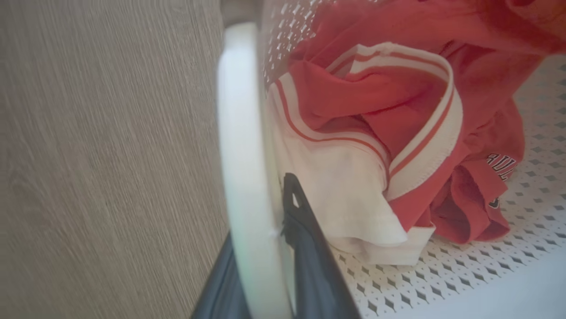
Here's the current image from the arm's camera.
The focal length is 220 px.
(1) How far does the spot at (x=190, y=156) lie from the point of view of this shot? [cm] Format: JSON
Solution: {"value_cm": 23.3}
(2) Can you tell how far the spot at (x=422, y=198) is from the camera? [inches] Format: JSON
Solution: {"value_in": 5.3}
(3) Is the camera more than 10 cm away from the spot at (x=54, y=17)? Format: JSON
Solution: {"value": true}
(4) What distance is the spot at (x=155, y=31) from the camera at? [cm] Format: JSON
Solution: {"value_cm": 21.2}
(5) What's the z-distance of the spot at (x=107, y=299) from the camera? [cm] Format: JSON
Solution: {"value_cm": 23.8}
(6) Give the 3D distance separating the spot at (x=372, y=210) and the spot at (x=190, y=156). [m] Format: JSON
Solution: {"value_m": 0.185}
